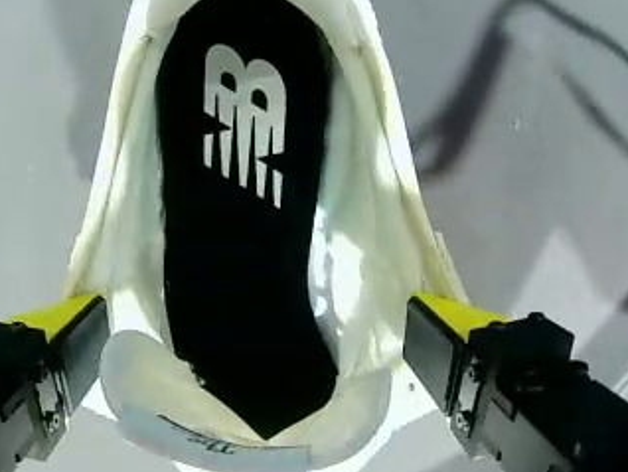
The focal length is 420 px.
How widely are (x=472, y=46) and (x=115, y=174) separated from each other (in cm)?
18.2

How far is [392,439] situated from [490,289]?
0.400 feet

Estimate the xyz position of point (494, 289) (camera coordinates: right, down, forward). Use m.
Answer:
(0.110, 0.036, 0.239)

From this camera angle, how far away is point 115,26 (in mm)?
159

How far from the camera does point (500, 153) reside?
212mm

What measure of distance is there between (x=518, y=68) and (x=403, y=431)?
23.8 centimetres

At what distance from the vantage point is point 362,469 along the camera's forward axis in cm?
27.2

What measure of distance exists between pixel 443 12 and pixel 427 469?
313 millimetres

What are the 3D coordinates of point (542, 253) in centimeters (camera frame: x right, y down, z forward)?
(14.5, 1.8, 23.9)

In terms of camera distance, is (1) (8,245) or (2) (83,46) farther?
(1) (8,245)

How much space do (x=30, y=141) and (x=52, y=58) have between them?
43 mm

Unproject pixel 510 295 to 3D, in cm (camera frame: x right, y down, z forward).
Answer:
(12.4, 4.2, 24.4)

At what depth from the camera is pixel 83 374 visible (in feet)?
0.29

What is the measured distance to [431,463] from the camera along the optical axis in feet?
0.93

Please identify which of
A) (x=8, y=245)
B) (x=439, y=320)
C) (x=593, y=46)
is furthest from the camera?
(x=593, y=46)

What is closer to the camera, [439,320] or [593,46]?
[439,320]

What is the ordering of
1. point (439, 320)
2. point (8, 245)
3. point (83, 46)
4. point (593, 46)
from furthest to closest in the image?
point (593, 46) > point (8, 245) > point (83, 46) > point (439, 320)

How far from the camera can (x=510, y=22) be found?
0.19 metres

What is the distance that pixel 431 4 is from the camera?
0.593ft

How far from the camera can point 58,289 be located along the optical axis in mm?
195

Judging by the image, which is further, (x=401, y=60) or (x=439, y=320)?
(x=401, y=60)

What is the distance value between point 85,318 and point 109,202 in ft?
0.11

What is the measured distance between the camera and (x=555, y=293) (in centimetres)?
25.3
